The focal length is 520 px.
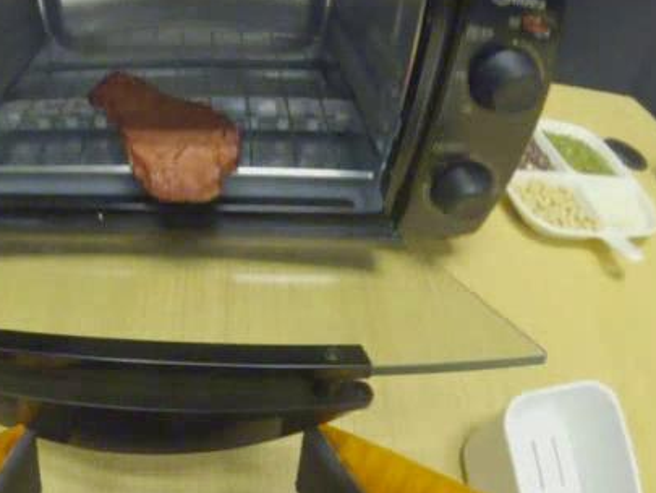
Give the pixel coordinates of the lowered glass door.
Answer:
(159, 300)

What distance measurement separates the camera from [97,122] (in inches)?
11.84

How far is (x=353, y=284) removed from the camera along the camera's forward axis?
0.301 metres

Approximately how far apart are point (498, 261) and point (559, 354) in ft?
0.275

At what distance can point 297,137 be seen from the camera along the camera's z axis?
319mm

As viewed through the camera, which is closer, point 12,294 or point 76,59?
point 12,294

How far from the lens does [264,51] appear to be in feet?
1.344

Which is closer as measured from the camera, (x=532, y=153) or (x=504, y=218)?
(x=504, y=218)

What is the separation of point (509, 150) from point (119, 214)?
0.214m

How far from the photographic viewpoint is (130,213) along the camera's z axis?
0.891 ft

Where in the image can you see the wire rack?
(289, 114)

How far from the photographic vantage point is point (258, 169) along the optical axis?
11.36 inches

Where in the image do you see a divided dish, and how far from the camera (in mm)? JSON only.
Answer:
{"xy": [580, 179], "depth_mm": 385}

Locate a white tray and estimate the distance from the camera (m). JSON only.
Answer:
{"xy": [561, 454], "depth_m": 0.218}

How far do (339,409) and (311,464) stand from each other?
0.077ft

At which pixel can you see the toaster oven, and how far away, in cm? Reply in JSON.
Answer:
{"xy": [200, 81], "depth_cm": 35.9}

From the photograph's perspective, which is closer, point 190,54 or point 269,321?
point 269,321

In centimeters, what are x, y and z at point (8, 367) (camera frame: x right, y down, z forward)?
(-8.2, 3.8, 11.5)

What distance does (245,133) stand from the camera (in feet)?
1.042

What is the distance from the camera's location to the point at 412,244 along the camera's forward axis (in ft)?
1.096

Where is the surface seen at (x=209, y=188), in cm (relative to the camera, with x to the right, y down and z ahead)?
(-5.7, -3.2, 24.7)

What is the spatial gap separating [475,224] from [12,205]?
27.0 centimetres
